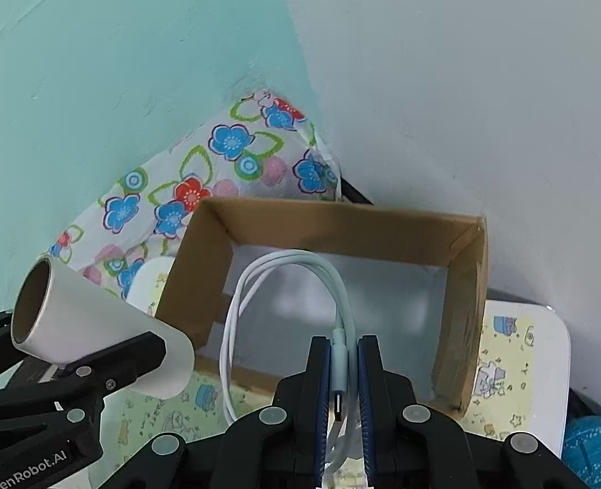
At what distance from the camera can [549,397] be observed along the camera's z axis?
267mm

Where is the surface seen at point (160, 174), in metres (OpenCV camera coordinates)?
(-0.243, -0.120, 0.554)

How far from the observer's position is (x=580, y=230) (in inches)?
8.87

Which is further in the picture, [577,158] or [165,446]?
[577,158]

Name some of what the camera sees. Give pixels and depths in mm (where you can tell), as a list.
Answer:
- open cardboard box [464, 318]
- white tray [542, 363]: 285 mm
- coiled white cable [339, 362]

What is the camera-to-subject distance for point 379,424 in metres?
0.07

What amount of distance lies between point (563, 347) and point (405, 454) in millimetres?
348

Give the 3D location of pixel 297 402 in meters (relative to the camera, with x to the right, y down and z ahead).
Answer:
(-0.002, 0.041, 0.084)

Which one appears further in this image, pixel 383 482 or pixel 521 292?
pixel 521 292

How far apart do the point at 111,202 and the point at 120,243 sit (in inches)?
3.24

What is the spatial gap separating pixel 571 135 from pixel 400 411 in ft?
0.78

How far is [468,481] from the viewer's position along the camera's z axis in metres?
0.05

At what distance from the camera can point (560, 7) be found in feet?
0.42

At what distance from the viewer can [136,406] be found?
1.278ft

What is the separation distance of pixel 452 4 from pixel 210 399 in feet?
1.50

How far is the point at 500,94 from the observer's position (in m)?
0.22

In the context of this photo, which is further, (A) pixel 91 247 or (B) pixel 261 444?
(A) pixel 91 247

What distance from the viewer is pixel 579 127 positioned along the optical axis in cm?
17.5
